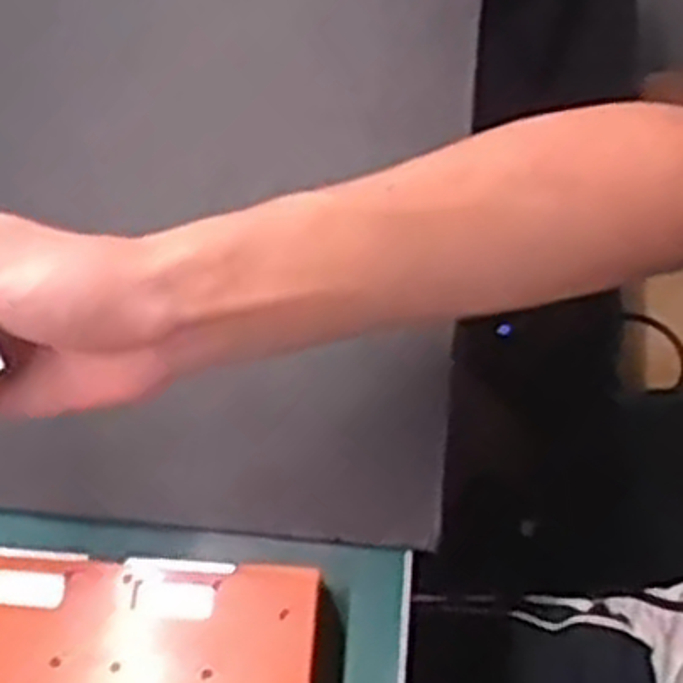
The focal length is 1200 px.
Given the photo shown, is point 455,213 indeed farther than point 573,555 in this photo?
No

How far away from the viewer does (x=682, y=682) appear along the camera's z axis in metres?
0.621

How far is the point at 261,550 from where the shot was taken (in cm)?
52.0

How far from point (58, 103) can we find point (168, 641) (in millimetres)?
291

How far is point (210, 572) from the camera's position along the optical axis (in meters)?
0.486

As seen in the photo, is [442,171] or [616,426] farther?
[616,426]

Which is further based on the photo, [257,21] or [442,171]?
[257,21]

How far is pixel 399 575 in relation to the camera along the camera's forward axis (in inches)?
20.47

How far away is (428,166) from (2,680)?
0.258 meters

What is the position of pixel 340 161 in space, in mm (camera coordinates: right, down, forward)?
(0, -90, 600)

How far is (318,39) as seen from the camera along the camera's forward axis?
2.021ft

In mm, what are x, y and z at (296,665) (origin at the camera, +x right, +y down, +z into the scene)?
(-17, 125, 466)

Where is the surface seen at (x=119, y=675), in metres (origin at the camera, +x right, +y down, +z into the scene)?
(-0.086, 0.129, 0.469)

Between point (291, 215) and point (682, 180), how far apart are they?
0.156m

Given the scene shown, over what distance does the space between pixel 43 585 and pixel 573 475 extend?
1.965 ft

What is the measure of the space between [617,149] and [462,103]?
0.480 feet

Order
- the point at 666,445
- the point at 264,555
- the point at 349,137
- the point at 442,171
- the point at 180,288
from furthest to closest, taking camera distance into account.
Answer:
1. the point at 666,445
2. the point at 349,137
3. the point at 264,555
4. the point at 442,171
5. the point at 180,288

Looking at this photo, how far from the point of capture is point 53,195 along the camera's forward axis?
2.007ft

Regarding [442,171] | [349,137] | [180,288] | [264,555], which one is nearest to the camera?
[180,288]

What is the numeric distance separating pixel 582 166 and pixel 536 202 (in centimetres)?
2.6

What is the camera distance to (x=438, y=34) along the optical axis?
2.014 feet

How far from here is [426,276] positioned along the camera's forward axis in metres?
0.456

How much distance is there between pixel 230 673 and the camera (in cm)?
46.7
